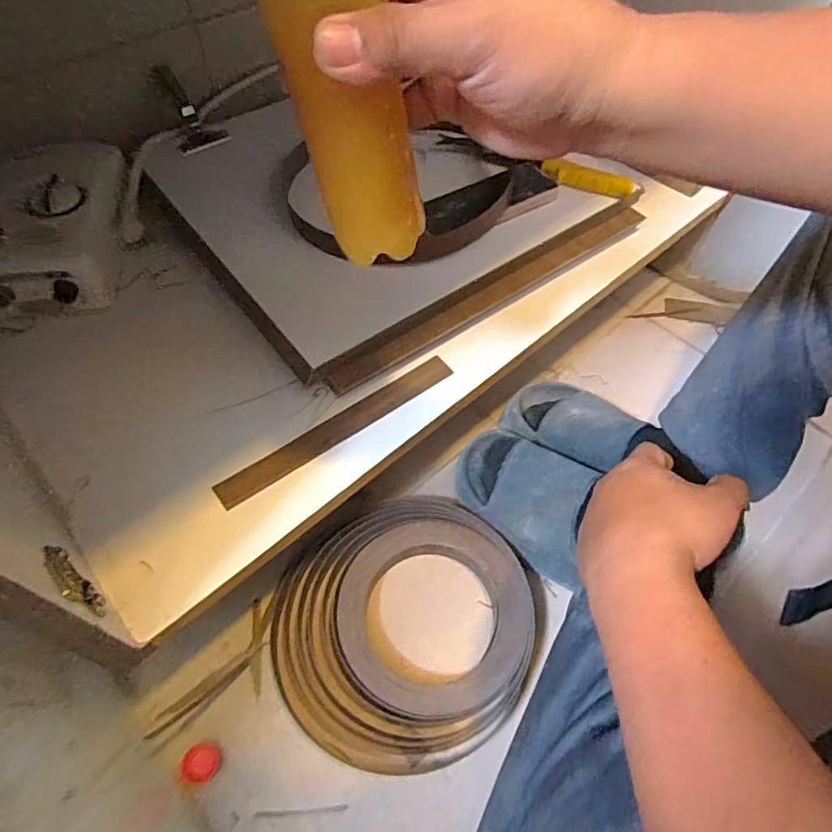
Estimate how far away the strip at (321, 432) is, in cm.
51.5
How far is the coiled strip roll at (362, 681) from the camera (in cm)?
53.8
